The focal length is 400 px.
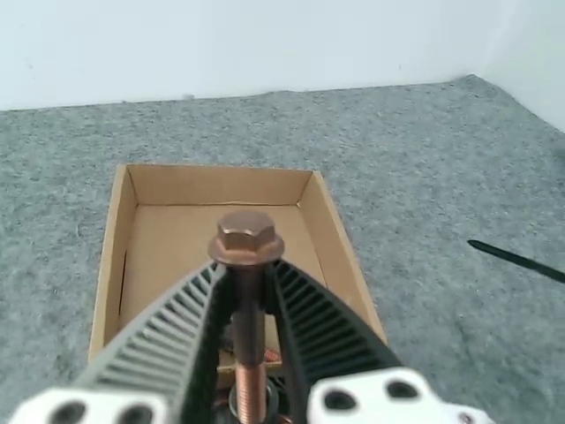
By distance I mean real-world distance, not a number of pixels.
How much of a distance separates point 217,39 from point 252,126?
0.368ft

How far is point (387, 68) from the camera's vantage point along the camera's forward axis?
1.972 feet

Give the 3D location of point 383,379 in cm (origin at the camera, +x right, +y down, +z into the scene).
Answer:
(1.8, 3.0, 7.3)

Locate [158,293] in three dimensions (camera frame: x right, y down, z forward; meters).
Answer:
(-0.084, 0.053, 0.267)

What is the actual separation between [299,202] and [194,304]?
0.262 metres

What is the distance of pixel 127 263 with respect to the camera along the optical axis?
280 mm

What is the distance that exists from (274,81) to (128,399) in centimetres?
50.5

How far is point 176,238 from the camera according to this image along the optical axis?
11.96 inches

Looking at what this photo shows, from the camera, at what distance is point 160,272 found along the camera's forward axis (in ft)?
0.917

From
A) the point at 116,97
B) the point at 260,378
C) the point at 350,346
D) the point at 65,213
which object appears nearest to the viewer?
the point at 350,346

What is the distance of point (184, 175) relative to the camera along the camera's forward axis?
318 millimetres

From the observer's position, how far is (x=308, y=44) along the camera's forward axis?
513mm

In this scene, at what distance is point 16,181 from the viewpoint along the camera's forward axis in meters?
0.326

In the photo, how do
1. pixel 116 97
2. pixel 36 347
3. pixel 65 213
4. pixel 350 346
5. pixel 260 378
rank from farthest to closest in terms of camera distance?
pixel 116 97
pixel 65 213
pixel 36 347
pixel 260 378
pixel 350 346

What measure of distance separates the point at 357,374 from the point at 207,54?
1.496ft

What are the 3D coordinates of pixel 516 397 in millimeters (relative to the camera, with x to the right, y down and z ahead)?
(144, 112, 246)

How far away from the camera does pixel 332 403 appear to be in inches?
2.80

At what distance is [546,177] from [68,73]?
21.16 inches

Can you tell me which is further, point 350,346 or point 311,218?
point 311,218

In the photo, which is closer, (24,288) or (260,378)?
(260,378)

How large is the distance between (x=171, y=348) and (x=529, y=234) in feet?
1.269

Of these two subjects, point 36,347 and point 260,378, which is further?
point 36,347

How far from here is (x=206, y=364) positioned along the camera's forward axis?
0.284ft
